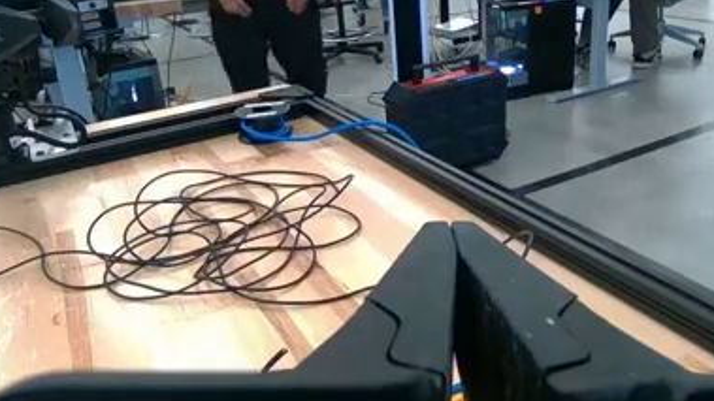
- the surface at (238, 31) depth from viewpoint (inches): 75.7
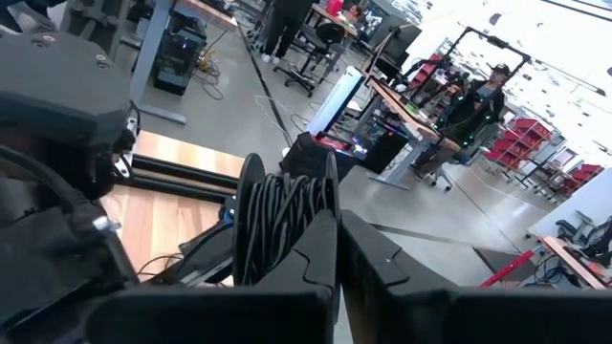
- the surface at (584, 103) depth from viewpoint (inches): 162.3
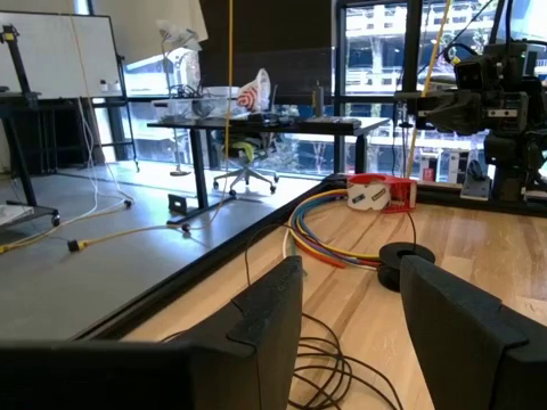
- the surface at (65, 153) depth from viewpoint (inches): 177.1
